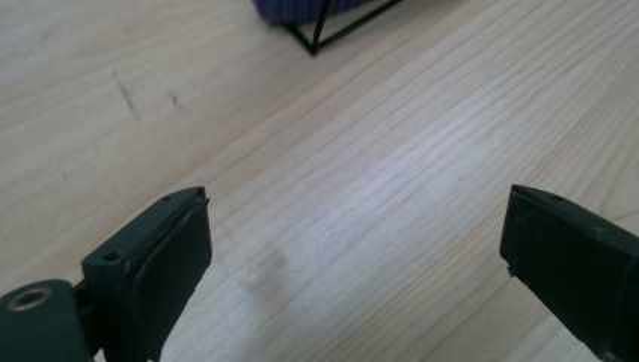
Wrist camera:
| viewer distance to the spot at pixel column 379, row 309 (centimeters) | 13 |
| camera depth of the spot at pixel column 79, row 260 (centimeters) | 14 |
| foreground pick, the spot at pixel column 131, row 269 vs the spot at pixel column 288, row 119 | spot at pixel column 131, row 269 |
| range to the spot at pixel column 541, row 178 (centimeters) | 14 |
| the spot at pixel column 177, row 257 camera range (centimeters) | 8 |
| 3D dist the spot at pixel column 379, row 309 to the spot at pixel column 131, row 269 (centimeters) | 10 |
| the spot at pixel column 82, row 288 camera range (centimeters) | 6 |
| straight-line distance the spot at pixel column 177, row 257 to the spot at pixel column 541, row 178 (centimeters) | 15 |
